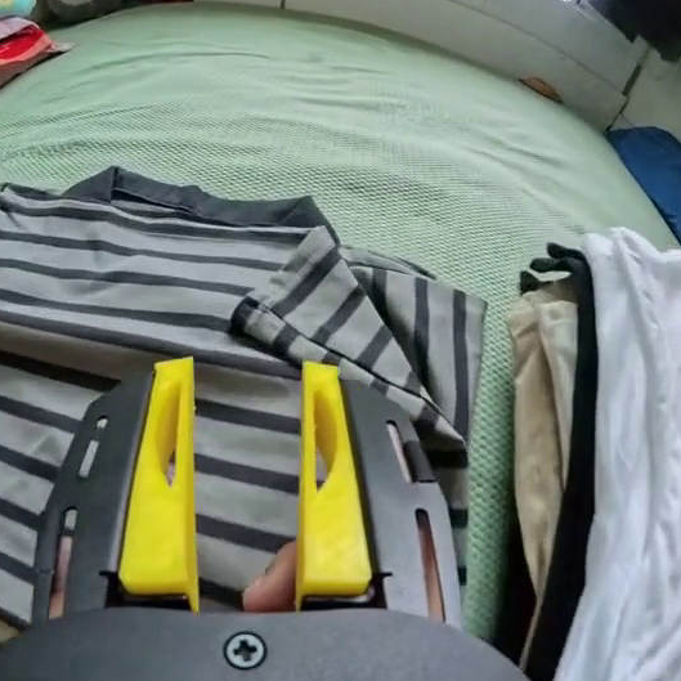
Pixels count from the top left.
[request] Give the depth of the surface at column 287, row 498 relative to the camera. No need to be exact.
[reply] 19 cm
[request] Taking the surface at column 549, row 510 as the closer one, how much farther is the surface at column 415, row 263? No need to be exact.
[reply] 15 cm
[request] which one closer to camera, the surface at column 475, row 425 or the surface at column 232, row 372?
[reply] the surface at column 232, row 372
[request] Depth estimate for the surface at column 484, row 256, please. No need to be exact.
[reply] 37 cm
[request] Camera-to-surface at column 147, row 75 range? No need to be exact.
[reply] 48 cm
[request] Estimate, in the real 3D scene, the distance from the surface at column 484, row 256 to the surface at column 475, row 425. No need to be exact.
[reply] 19 cm
